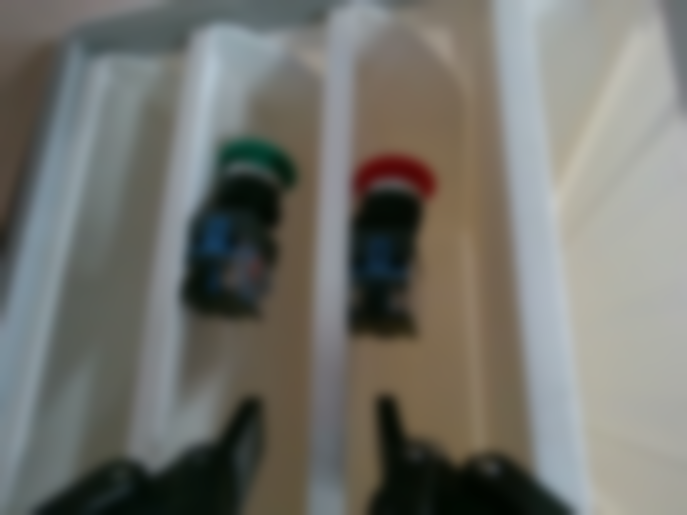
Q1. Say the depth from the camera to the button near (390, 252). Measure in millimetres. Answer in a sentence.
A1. From the lens, the button near (390, 252) is about 167 mm away.

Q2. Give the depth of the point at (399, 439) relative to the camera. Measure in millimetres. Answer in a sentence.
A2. Relative to the camera, the point at (399, 439) sits at a depth of 126 mm.

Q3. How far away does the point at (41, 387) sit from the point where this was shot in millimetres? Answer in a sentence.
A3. Seen from the camera, the point at (41, 387) lies at a depth of 179 mm.

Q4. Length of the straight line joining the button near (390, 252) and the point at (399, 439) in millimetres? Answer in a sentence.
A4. The straight-line distance between the button near (390, 252) and the point at (399, 439) is 71 mm.

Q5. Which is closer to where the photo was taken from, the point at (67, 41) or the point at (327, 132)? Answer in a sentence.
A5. Of the point at (327, 132) and the point at (67, 41), the one nearer the lens is the point at (327, 132).

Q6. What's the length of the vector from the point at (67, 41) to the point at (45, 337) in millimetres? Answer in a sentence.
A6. The point at (45, 337) lies at a distance from the point at (67, 41) of about 151 mm.

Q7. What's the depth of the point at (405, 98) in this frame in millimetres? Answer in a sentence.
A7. The image puts the point at (405, 98) at a depth of 231 mm.

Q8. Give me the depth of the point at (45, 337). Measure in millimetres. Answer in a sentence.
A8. The camera sees the point at (45, 337) at a depth of 182 mm.

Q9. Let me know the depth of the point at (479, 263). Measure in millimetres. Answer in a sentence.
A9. The camera is separated from the point at (479, 263) by 217 mm.

